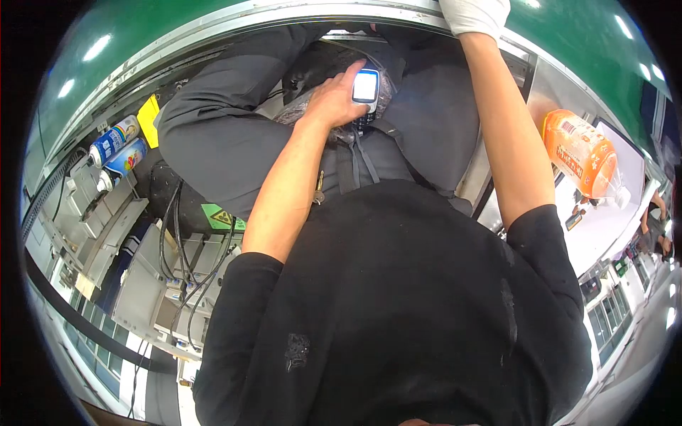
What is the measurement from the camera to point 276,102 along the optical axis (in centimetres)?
69.4

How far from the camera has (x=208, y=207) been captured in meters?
0.51

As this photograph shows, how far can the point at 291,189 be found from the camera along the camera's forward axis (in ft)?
0.92

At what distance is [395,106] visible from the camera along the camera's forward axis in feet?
1.13

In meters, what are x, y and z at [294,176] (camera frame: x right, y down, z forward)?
(-0.084, -0.049, 0.287)

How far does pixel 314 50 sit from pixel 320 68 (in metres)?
0.10

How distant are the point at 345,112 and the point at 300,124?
76 mm

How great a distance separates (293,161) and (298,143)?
0.099 feet

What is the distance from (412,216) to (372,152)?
0.14 meters

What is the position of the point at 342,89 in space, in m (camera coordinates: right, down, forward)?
(-0.023, -0.203, 0.318)

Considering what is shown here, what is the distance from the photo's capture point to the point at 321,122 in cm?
30.8

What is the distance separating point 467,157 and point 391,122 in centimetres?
15.8

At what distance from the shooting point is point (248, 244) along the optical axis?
0.25 m

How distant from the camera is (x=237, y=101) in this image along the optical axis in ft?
0.90

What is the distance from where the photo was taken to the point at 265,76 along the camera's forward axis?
11.24 inches

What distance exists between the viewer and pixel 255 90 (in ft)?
0.95

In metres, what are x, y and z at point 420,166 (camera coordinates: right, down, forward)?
(0.098, -0.070, 0.320)
